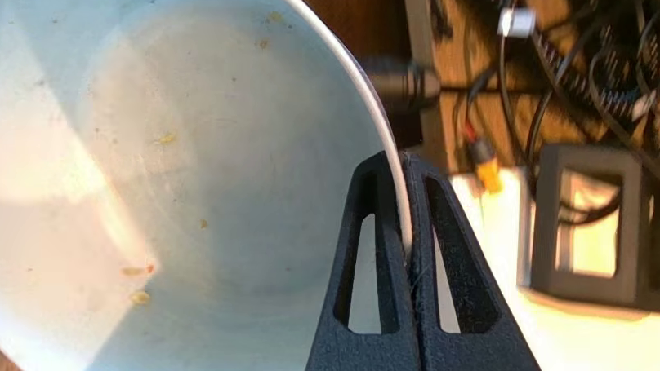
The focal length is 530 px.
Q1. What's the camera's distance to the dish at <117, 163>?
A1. 17.6 centimetres

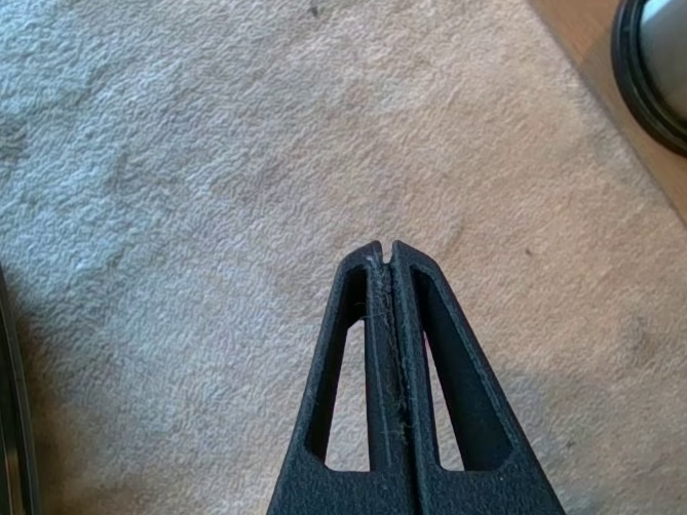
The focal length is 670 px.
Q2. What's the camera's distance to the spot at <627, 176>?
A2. 66.4 centimetres

